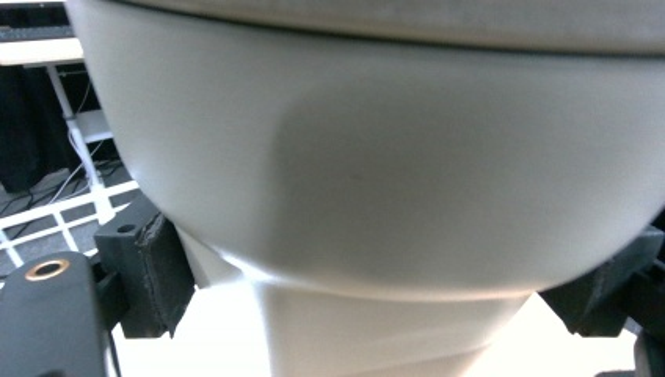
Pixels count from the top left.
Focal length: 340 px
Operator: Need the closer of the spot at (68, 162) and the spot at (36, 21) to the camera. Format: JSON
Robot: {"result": "spot at (36, 21)"}
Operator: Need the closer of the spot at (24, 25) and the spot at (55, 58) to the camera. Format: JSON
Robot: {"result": "spot at (55, 58)"}
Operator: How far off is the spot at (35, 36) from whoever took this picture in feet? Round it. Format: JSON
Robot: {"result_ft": 4}
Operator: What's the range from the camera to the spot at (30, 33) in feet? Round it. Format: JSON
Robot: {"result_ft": 4}
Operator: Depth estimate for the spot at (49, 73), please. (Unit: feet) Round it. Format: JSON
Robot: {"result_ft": 5}
